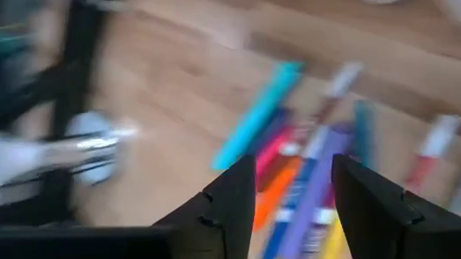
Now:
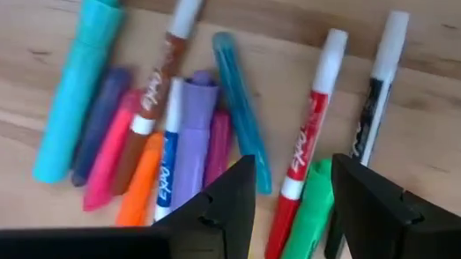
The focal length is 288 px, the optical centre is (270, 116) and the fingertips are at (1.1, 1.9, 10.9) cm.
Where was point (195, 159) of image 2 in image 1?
[321, 181]
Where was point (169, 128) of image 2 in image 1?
[310, 155]
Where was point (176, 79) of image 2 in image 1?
[322, 124]
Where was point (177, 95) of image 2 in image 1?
[322, 135]
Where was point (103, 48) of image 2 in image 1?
[279, 96]
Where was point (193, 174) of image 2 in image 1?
[317, 191]
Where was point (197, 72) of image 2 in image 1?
[338, 122]
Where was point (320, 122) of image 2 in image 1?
[421, 177]
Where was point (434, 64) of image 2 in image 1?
out of view
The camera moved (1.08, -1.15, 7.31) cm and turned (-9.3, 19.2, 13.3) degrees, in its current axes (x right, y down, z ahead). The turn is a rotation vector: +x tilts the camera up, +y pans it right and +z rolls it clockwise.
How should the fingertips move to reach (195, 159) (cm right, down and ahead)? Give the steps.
Same point in image 1: (321, 181)
Lens distortion: small
Corrected for the turn = (321, 181) rotated by (9.3, -19.2, -13.3) degrees = (232, 131)
Disparity in x = 232 - 195 = 37 px
Pixels from centre = 232 - 270 = -38 px
Depth = (focal length * move right - pixels from centre * move ahead) / disparity = (288 * 1.08 - (-38) * 7.31) / 37 = (311.04 - (-277.78)) / 37 = 588.82 / 37 = 15.9 cm
Right of the camera = (x - centre x) * depth / focal length = (195 - 270) * 15.9 / 288 = -4.1 cm
Down from the camera = (y - centre y) * depth / focal length = (159 - 116) * 15.9 / 288 = 2.4 cm
Offset = (right, down, depth) - fingertips = (-4.1, 2.4, 15.9) - (1.1, 1.9, 10.9) = (-5.2, 0.5, 5.0) cm
Between the fingers? no
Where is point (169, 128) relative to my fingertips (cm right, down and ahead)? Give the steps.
Same point in image 1: (310, 155)
Lens distortion: small
Corrected for the turn = (310, 155) rotated by (9.3, -19.2, -13.3) degrees = (216, 109)
Disparity in x = 216 - 169 = 47 px
Pixels from centre = 216 - 270 = -54 px
Depth = (focal length * move right - pixels from centre * move ahead) / disparity = (288 * 1.08 - (-54) * 7.31) / 47 = (311.04 - (-394.74)) / 47 = 705.78 / 47 = 15.0 cm
Right of the camera = (x - centre x) * depth / focal length = (169 - 270) * 15.0 / 288 = -5.3 cm
Down from the camera = (y - centre y) * depth / focal length = (128 - 116) * 15.0 / 288 = 0.6 cm
Offset = (right, down, depth) - fingertips = (-5.3, 0.6, 15.0) - (1.1, 1.9, 10.9) = (-6.4, -1.3, 4.1) cm
Between the fingers? no
